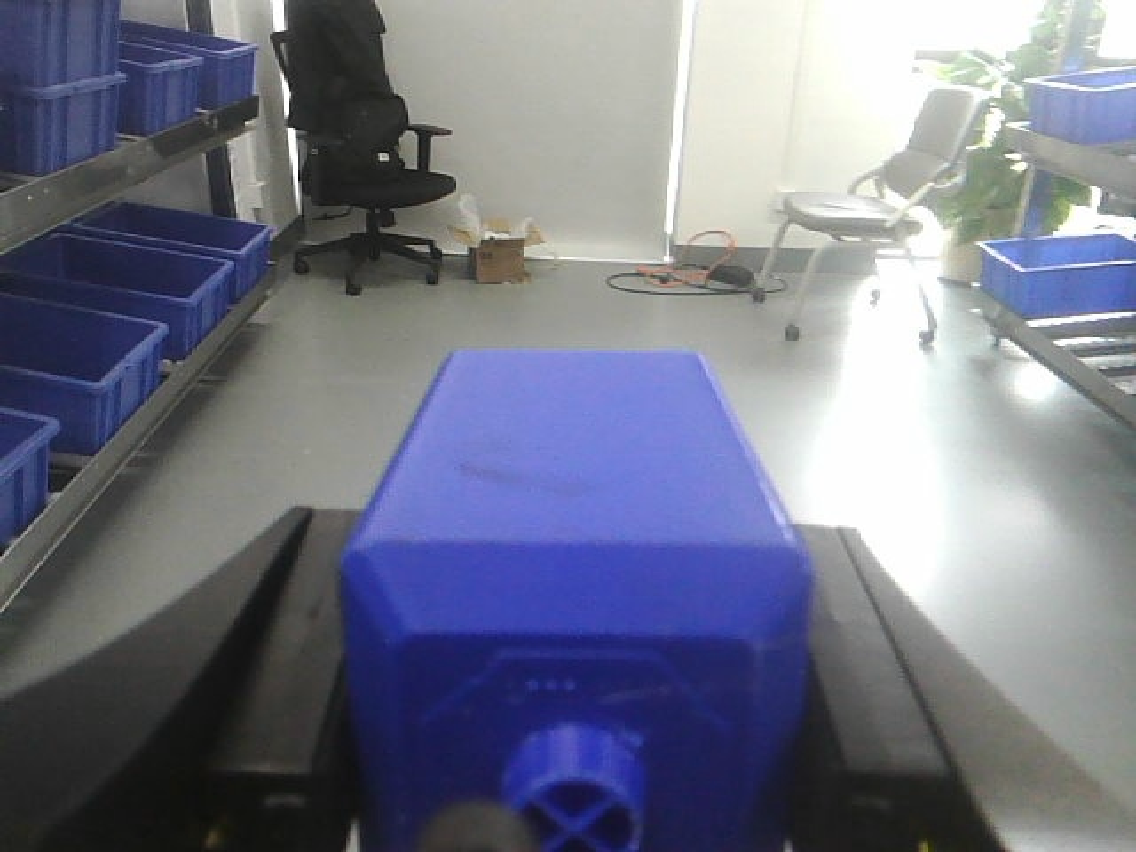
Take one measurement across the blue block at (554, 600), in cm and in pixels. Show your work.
Real span ≈ 4.1 cm
Edge pixels: (343, 600), (810, 600)
Span in the image = 810 − 343 = 467 px
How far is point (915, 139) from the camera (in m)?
3.075
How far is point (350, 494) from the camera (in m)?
2.045
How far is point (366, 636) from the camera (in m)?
0.076
